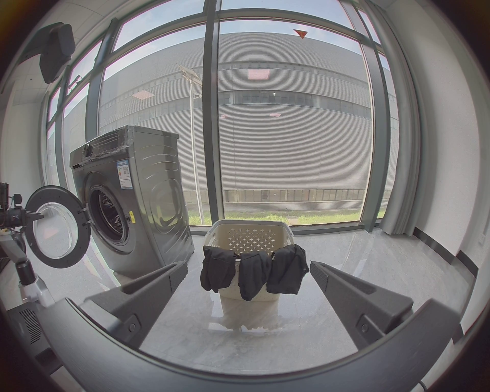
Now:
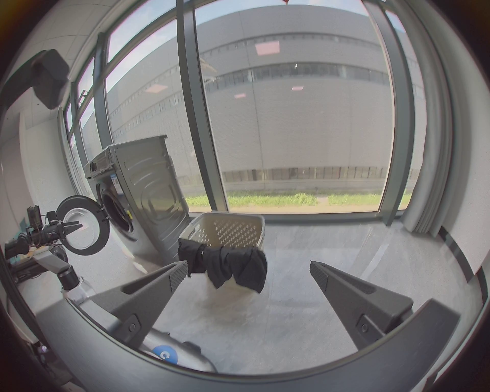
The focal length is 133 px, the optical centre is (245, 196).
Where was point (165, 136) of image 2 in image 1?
[177, 136]
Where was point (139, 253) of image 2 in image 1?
[125, 271]
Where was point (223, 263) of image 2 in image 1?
[265, 267]
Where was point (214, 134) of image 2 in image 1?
[222, 144]
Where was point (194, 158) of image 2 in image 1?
[196, 166]
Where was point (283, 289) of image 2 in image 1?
[303, 292]
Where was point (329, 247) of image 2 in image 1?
[328, 252]
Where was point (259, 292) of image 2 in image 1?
[296, 292]
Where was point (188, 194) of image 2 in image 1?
hidden
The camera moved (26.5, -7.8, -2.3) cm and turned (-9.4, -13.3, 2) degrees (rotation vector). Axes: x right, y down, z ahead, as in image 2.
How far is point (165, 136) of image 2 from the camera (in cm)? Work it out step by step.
Same point in image 1: (177, 136)
Lens distortion: too large to triangulate
Estimated depth ≈ 75.0 cm
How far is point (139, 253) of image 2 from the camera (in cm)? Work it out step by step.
Same point in image 1: (125, 271)
Lens distortion: too large to triangulate
Estimated depth ≈ 82.1 cm
